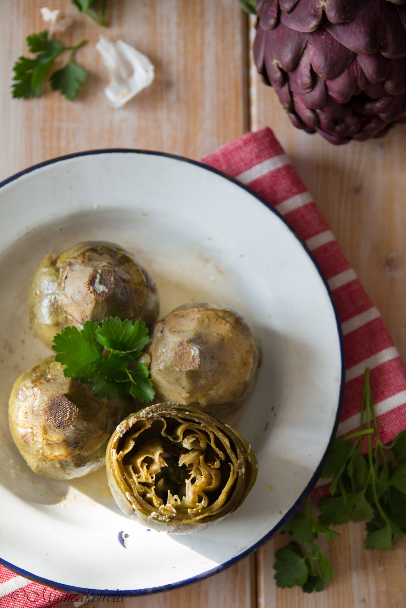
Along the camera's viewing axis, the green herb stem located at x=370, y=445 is 16 inches out.
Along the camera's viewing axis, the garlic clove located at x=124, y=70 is 18 inches out.
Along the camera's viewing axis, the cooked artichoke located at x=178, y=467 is 15 inches out.
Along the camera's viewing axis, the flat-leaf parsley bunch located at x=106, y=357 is 15 inches out.
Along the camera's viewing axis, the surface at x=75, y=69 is 18 inches out.
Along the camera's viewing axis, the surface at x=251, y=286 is 17 inches out.
